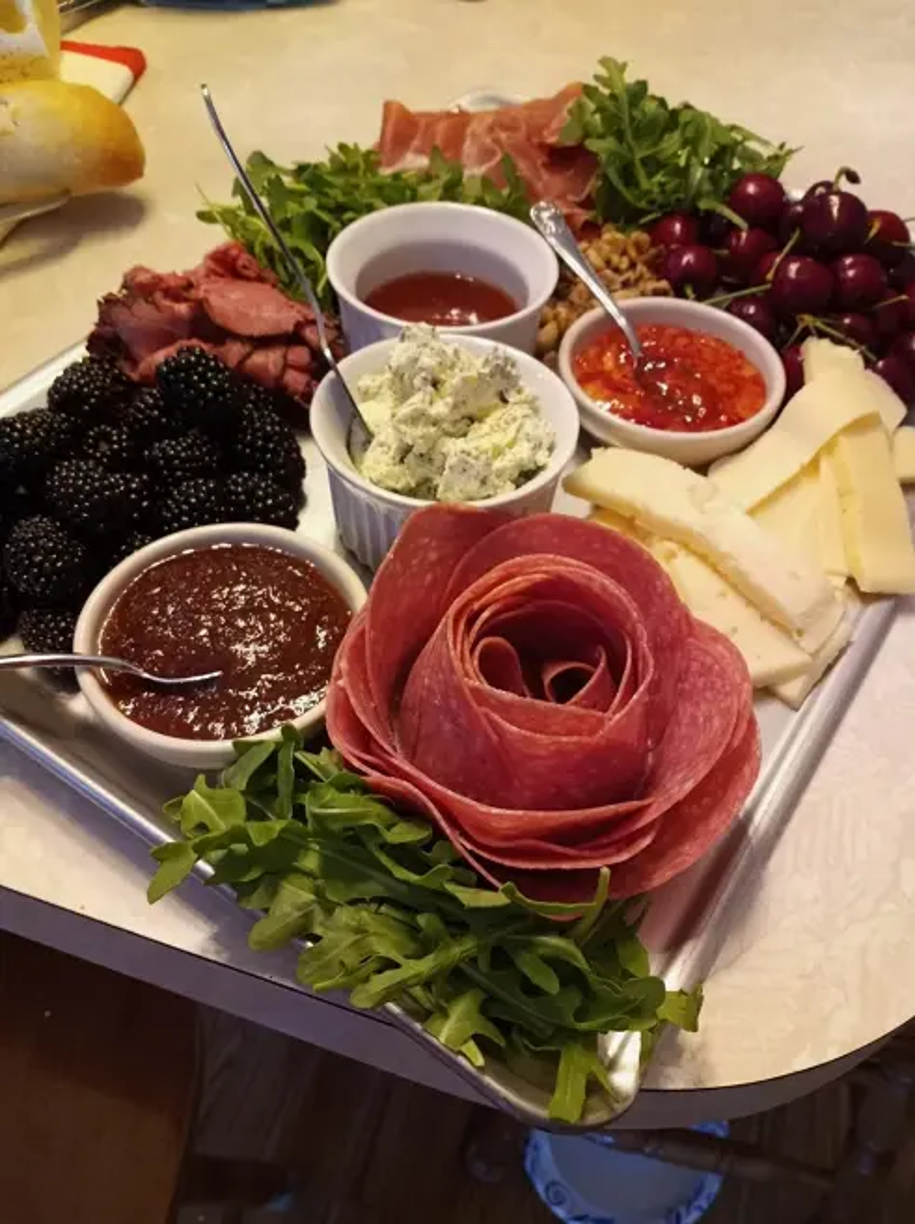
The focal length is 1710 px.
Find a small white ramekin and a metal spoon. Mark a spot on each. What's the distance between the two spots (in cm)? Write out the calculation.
Small white ramekin: pixel (170, 550), depth ~ 54.8 cm
Metal spoon: pixel (286, 250), depth ~ 63.4 cm
Difference in the image plane ~ 11.8 cm
Depth difference = 63.4 - 54.8 = 8.6 cm
Distance = sqrt(difference in the image plane**2 + depth difference**2) = sqrt(11.8**2 + 8.6**2) = 14.6 cm
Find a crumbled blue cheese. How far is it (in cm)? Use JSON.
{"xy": [450, 421], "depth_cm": 55.5}
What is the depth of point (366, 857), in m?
0.468
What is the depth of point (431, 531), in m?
0.493
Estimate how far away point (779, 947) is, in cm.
50.1
